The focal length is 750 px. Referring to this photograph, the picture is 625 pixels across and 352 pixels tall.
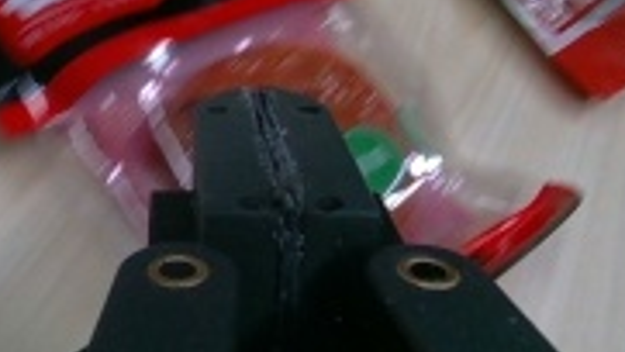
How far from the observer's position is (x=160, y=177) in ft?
0.56

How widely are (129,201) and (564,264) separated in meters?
0.11

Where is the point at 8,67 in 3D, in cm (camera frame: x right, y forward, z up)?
(-7.2, 16.9, 2.6)

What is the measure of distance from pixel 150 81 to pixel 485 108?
0.10m

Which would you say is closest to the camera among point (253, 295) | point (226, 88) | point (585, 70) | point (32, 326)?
point (253, 295)

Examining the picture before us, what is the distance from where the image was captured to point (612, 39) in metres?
0.23

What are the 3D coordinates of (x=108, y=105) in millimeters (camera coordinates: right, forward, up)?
(-48, 172, 17)

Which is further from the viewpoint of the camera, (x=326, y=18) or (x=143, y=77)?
(x=326, y=18)

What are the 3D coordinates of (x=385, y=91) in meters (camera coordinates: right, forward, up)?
(0.018, 0.202, 0.022)

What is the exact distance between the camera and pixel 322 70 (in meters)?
0.19

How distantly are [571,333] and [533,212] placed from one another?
3.0 centimetres

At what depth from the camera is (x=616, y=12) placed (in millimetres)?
237

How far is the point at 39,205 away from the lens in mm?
170

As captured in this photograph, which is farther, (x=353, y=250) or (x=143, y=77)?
(x=143, y=77)

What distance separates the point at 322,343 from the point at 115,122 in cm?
10.8

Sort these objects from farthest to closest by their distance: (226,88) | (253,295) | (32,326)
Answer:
(226,88) > (32,326) > (253,295)

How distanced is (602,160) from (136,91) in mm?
134

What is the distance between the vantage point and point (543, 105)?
23.0cm

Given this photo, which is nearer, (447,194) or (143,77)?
(143,77)

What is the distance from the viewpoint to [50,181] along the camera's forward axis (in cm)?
17.3

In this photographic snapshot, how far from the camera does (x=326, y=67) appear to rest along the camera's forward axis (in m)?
0.19

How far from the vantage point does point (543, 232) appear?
0.20 m

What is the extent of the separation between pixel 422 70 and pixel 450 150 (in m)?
0.03
